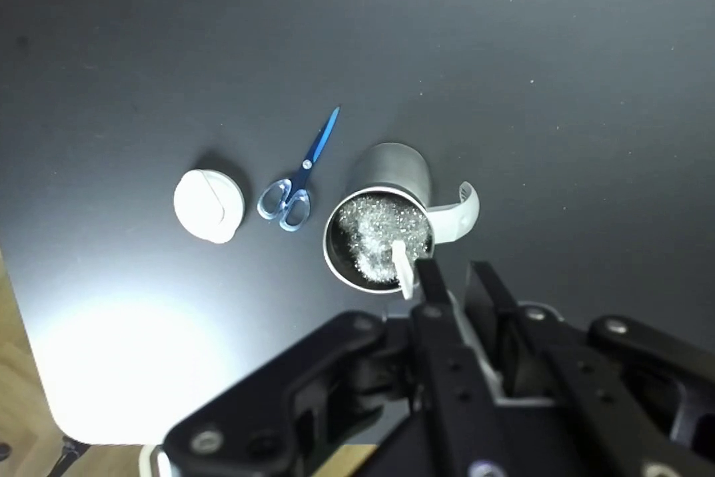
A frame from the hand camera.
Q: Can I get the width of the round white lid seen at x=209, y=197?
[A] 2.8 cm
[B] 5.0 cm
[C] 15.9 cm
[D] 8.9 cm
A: D
